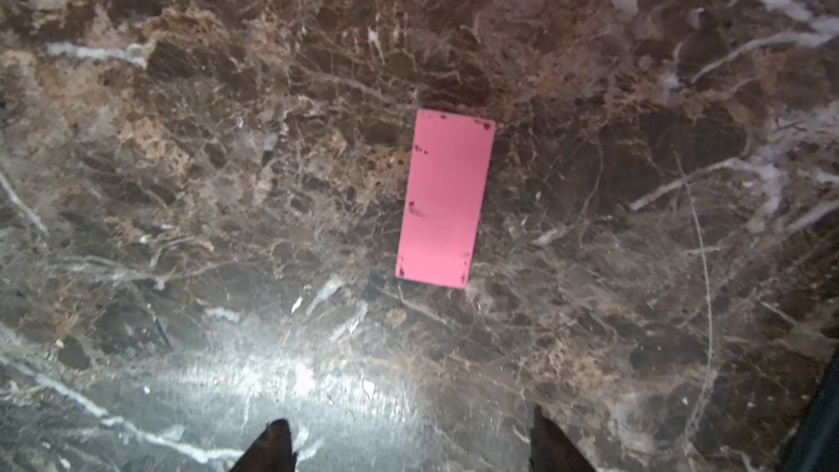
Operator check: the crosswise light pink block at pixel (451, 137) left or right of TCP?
right

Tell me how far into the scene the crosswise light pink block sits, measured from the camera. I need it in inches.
5.2

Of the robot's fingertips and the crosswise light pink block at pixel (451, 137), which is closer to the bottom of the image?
the robot's fingertips

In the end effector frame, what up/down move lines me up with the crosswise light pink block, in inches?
2.2 up

